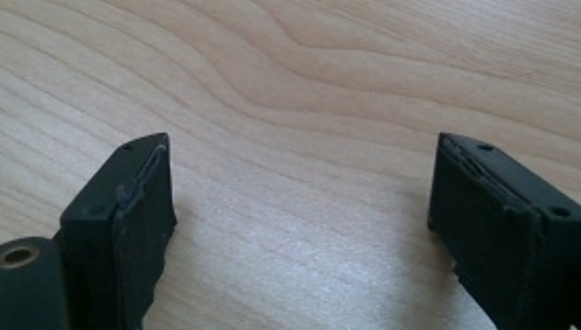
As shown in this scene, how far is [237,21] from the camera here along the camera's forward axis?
137mm

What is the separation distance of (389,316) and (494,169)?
0.04 metres

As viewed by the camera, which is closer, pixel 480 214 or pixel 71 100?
pixel 480 214

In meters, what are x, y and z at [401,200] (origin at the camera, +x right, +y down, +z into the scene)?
(0.027, 0.009, 0.114)

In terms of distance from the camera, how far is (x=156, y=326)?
0.324 feet

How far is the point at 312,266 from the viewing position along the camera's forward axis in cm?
10.6

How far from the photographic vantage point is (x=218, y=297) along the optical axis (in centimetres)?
10.2

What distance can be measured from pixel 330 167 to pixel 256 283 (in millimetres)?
35

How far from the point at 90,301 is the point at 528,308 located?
2.50 inches

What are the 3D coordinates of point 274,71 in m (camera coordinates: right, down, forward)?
(-0.005, -0.027, 0.130)

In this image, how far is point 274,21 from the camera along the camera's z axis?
138 mm

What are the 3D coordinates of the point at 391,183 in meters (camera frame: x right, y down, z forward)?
(0.025, 0.005, 0.116)

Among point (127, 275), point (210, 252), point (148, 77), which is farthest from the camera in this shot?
point (148, 77)

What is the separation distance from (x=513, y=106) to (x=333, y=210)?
0.06 meters

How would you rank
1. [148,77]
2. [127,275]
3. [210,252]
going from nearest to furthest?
[127,275], [210,252], [148,77]

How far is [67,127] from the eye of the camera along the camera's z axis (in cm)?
11.8

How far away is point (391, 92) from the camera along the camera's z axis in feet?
0.42

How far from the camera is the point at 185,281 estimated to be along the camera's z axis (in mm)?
103

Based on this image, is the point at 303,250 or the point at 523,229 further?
the point at 303,250

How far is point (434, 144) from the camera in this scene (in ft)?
0.40

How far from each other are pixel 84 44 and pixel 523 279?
12.6cm

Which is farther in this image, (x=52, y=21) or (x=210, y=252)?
(x=52, y=21)

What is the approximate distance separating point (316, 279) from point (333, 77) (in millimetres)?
57
